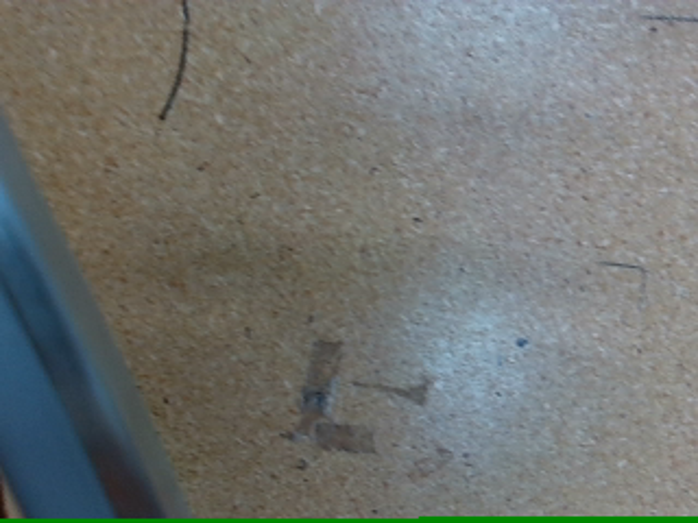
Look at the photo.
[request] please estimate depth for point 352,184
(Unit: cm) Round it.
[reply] 24
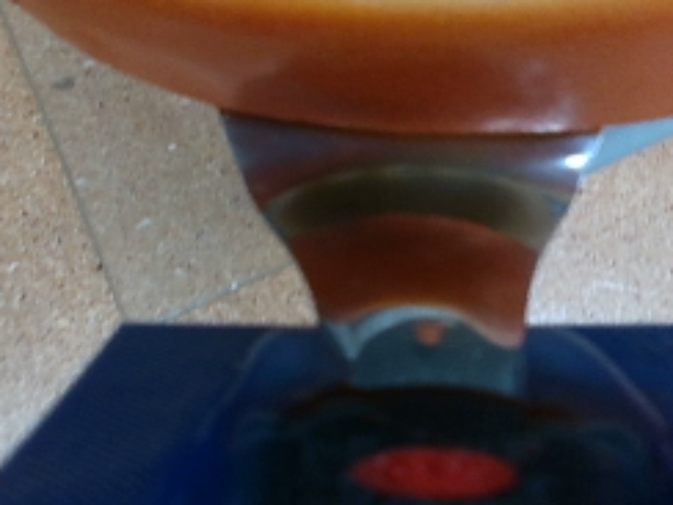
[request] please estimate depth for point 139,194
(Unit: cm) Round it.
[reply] 26
